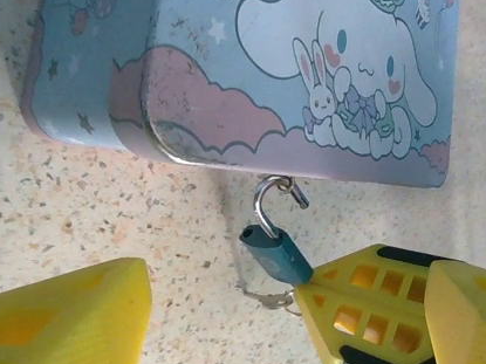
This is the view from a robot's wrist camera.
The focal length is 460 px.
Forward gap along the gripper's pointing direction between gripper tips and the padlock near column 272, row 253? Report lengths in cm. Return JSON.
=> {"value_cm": 6.8}
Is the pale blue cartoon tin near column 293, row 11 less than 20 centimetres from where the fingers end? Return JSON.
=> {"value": true}
